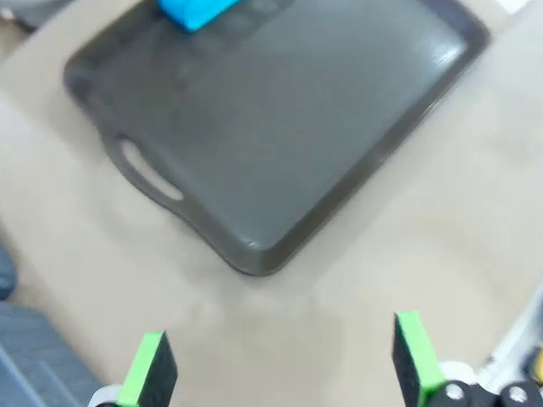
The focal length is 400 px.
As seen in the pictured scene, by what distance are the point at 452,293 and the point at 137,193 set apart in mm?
310

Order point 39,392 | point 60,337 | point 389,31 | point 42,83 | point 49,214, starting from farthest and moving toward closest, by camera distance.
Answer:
point 389,31
point 42,83
point 49,214
point 60,337
point 39,392

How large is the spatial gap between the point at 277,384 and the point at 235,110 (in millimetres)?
251

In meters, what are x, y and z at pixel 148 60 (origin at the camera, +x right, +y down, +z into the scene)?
(-0.123, -0.147, 0.380)

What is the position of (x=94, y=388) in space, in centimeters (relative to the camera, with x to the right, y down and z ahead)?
(-14.4, 15.2, 28.5)

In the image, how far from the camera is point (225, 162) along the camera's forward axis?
0.36 meters

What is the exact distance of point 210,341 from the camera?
32.8cm

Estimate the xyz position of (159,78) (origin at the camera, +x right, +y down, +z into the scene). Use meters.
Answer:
(-0.109, -0.125, 0.376)

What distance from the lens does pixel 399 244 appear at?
0.36 m

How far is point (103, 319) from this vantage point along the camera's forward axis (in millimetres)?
324

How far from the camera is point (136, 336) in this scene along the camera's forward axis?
1.061ft

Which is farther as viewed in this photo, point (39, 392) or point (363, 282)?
point (363, 282)

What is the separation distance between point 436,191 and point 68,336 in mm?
373

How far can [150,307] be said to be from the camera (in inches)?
13.01

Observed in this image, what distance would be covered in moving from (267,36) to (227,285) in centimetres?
25.1

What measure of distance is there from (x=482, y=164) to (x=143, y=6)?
38.5cm

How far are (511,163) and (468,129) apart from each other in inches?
2.51

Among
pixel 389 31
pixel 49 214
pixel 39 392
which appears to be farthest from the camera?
pixel 389 31

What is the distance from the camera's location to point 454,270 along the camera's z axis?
1.176 ft

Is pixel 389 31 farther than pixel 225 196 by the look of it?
Yes

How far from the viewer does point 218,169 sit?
0.36 meters

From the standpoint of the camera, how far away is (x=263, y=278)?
1.126 ft

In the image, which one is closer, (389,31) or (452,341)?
(452,341)
